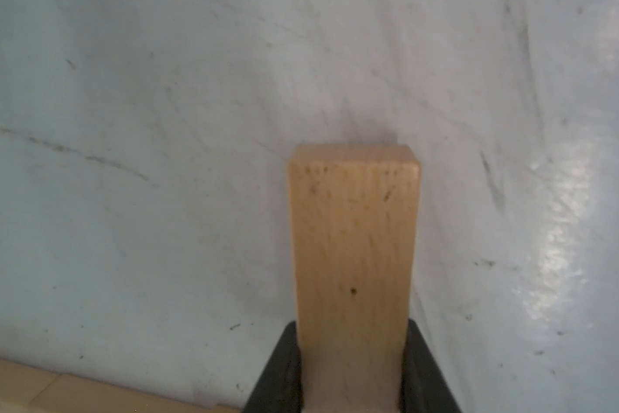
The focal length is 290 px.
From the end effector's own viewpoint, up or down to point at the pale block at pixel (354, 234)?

up

